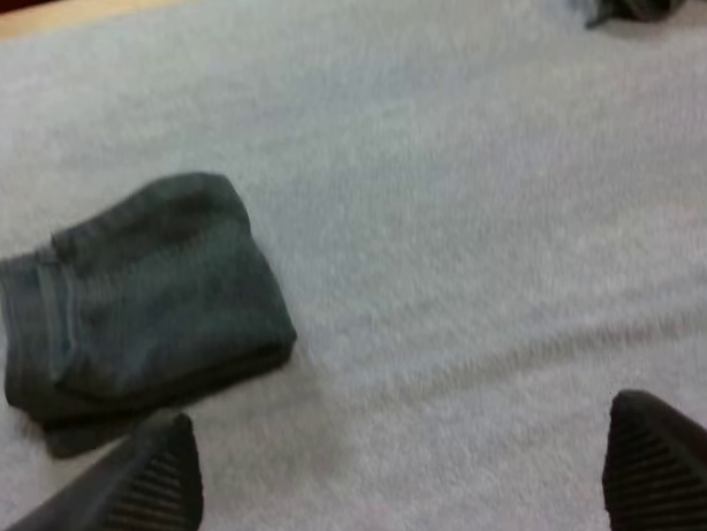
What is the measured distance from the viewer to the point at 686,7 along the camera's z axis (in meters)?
0.603

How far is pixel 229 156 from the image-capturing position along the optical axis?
550mm

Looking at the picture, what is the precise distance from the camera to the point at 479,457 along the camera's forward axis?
14.75 inches

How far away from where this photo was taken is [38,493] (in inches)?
15.33

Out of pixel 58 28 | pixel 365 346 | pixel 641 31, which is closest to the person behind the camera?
pixel 365 346

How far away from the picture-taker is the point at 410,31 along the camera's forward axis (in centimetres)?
62.6

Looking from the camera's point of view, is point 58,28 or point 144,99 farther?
point 58,28

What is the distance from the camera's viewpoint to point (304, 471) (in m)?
0.381

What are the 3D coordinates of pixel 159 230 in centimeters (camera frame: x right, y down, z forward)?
(-12.2, -2.2, 44.8)

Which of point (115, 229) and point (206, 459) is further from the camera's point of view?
point (115, 229)

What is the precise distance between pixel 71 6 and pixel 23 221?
0.987ft

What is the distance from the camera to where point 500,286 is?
0.442m

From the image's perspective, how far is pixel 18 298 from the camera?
0.427 meters

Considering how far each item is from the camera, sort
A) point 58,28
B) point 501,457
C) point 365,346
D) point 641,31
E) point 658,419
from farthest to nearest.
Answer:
point 58,28 > point 641,31 > point 365,346 > point 501,457 > point 658,419

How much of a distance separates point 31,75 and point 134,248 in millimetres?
295

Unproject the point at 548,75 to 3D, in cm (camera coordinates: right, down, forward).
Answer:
(15.7, -15.3, 56.7)

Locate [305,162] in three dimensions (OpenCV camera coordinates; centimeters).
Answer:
(-3.6, -7.8, 53.5)

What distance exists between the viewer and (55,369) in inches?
15.05

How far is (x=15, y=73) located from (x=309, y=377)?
0.437 metres

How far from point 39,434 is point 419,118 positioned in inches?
13.64

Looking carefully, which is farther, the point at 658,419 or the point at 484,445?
the point at 484,445

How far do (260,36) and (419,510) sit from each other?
1.492 feet

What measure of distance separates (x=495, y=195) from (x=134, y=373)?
0.267 meters
